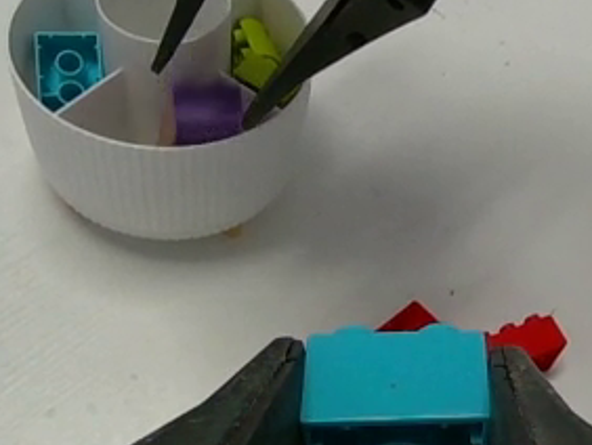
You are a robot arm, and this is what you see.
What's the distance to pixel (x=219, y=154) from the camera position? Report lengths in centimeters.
~40.2 centimeters.
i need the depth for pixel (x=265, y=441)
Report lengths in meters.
~0.106 meters.
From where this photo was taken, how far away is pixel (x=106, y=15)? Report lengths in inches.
~16.4 inches.
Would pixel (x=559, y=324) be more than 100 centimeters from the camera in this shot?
Nope.
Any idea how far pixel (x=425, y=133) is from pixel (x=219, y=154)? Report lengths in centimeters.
~18.8 centimeters.
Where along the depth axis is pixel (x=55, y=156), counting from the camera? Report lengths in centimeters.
~42.2 centimeters.
